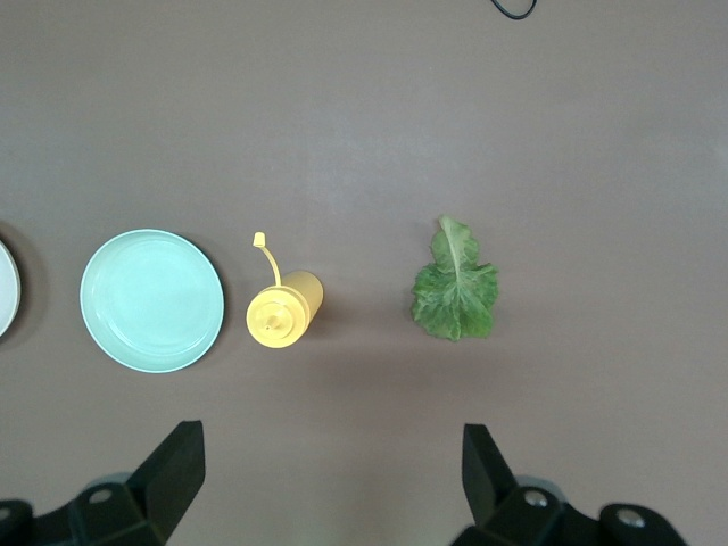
<question>After the lettuce and the yellow squeeze bottle at (281,312) trade places, the lettuce ends up on which side of where it started in the image, left or right?</question>
<answer>left</answer>
<question>Making a two-panel strip of the yellow squeeze bottle at (281,312) and the lettuce arranged as they are in the photo, which panel goes on the left, the yellow squeeze bottle at (281,312) or the lettuce?</question>
<answer>the yellow squeeze bottle</answer>
